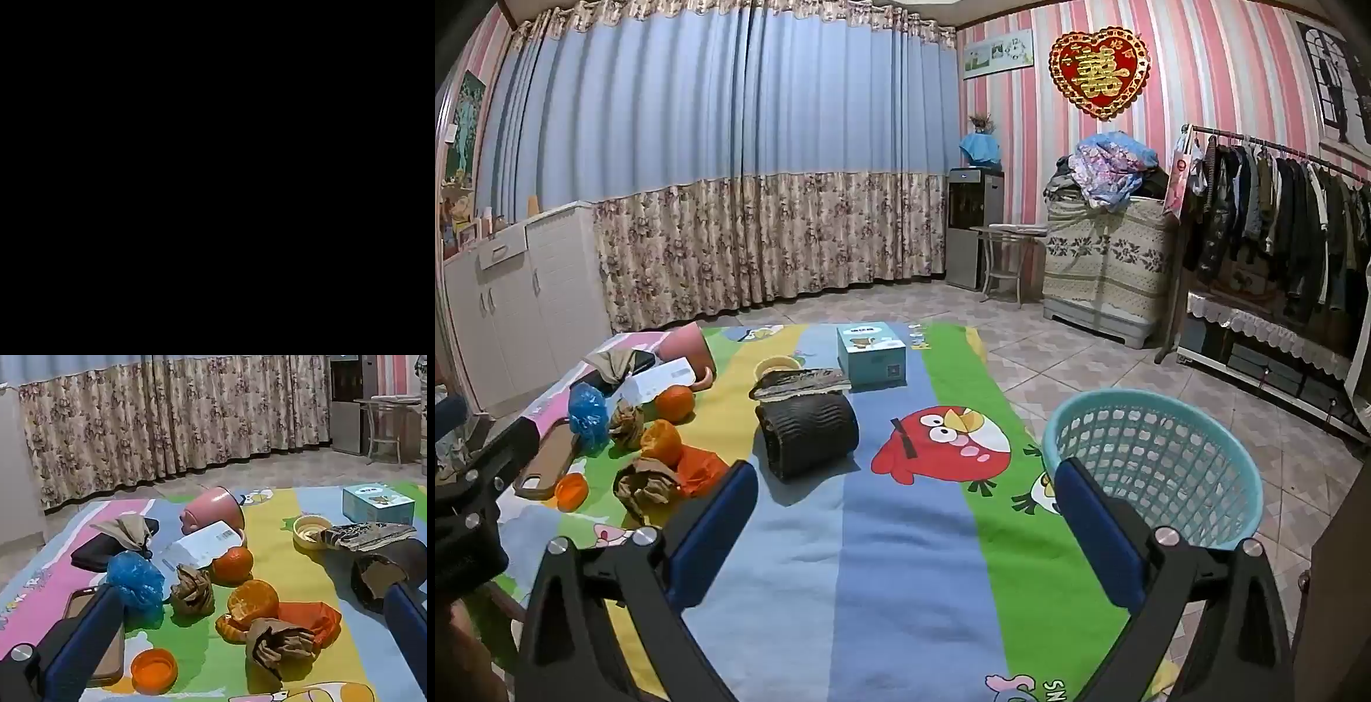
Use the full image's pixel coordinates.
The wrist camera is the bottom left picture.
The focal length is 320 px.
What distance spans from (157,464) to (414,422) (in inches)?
85.80

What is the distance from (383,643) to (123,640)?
24.7 cm

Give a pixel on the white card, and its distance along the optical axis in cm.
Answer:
(198, 546), 39.0 cm

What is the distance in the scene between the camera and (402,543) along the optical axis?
28.6 cm

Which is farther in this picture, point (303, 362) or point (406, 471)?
point (303, 362)

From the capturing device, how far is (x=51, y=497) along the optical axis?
2142 millimetres

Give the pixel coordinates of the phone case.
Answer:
[113,651]

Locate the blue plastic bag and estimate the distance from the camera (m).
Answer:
[136,581], 0.318 m

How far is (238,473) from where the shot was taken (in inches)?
98.82

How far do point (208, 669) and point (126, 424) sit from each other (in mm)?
2285

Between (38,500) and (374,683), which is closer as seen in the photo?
(374,683)

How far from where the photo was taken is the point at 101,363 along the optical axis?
2.000m

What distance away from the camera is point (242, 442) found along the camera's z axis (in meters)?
2.769

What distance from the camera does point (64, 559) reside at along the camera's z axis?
463 mm

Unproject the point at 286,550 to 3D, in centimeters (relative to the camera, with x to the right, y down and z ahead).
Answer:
(9.8, 3.1, 42.1)

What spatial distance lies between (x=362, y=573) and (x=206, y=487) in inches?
79.77

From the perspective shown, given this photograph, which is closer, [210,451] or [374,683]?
[374,683]

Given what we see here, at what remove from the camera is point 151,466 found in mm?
2468

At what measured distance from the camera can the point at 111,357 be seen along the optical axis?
201.4 centimetres

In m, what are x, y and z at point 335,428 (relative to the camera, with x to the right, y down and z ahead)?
(1.192, -0.973, 2.874)
